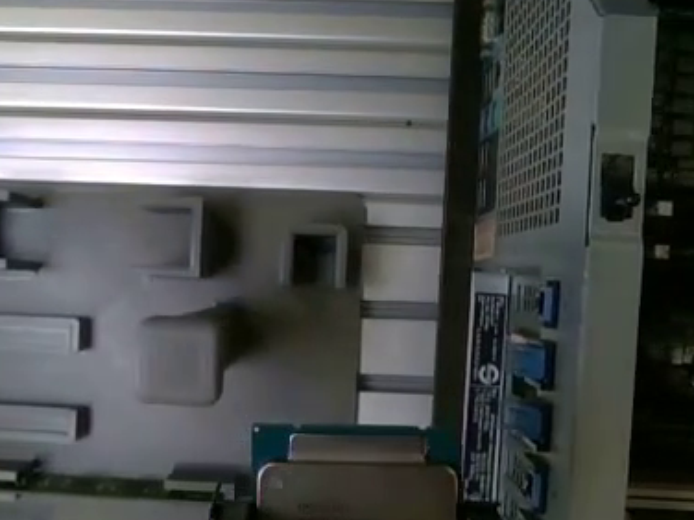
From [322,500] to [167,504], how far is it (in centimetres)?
23.1

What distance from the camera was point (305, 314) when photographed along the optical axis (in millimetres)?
382

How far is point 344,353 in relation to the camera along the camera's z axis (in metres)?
0.38

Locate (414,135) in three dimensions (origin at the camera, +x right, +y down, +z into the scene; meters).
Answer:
(0.035, -0.065, 0.391)

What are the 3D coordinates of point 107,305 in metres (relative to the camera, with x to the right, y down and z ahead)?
(-0.126, 0.024, 0.376)

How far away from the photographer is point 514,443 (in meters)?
0.34

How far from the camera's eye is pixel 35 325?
36.5cm

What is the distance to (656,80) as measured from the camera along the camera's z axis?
1.231 ft

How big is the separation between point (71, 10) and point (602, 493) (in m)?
0.35

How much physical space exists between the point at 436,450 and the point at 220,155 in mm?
261

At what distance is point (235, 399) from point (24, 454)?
0.12 m

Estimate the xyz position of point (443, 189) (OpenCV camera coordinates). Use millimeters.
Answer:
(50, -37, 391)

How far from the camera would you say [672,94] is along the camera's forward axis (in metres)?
0.37

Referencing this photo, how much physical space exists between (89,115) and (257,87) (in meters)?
0.09

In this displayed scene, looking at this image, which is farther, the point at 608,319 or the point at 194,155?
the point at 194,155

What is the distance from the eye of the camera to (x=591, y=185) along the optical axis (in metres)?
0.22

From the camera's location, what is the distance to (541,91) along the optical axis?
275mm

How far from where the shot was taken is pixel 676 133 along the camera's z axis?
14.59 inches

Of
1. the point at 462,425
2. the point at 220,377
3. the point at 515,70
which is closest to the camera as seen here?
the point at 220,377

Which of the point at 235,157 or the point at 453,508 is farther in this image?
the point at 235,157

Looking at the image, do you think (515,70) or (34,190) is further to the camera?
(34,190)

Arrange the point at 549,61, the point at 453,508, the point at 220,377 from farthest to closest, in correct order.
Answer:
the point at 549,61, the point at 220,377, the point at 453,508

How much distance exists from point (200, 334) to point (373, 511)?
0.353ft
